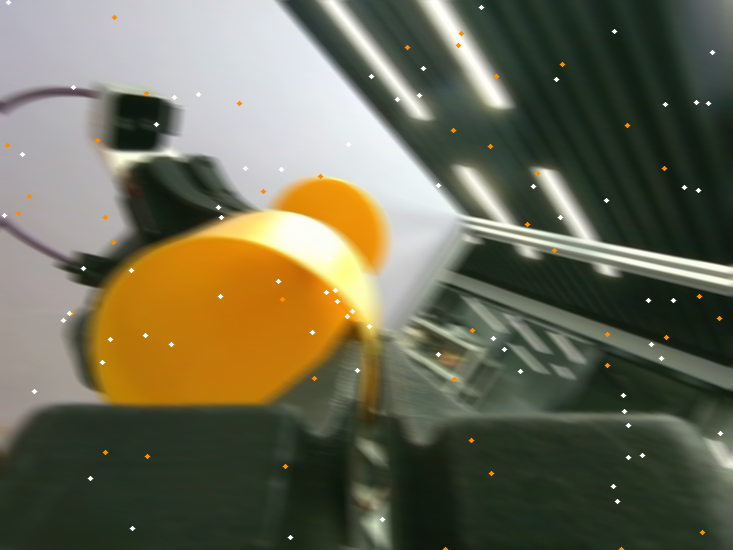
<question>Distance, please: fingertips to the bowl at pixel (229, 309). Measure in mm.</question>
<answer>about 58 mm</answer>
